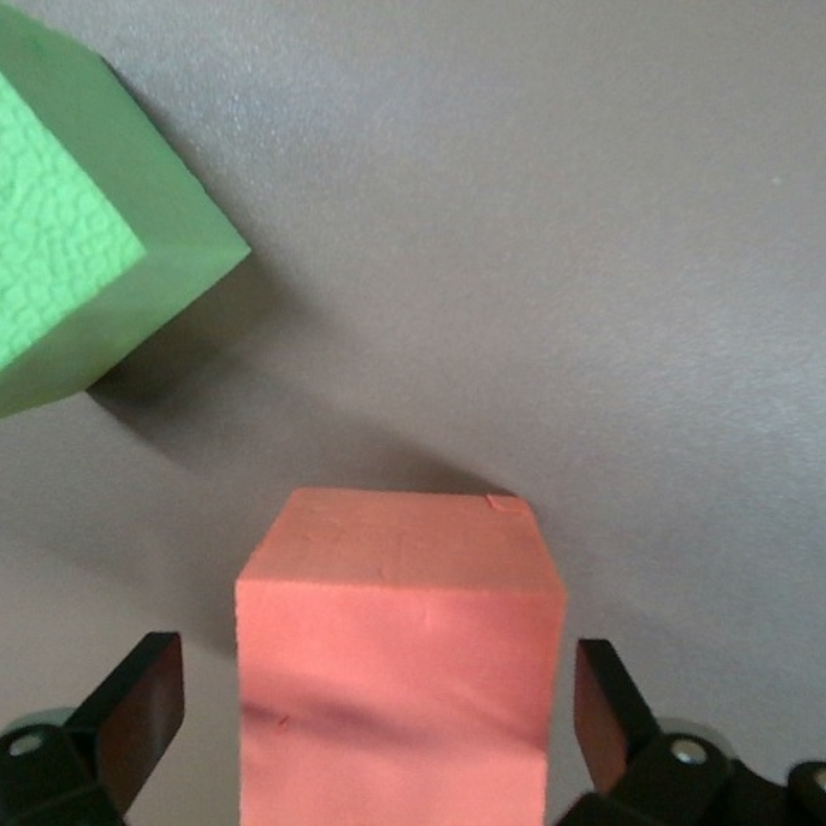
From the camera's view, is the claim 'the green block near x=40, y=231 is not left of the pink block near x=400, y=615' mistaken?

yes

If the camera photo were rotated 180 degrees, which side of the green block near x=40, y=231 would the pink block near x=400, y=615 appear on: left or right?

left

If the photo is revealed on screen with an upward wipe, which of the pink block near x=400, y=615 or the green block near x=40, y=231 shows up first?

the pink block

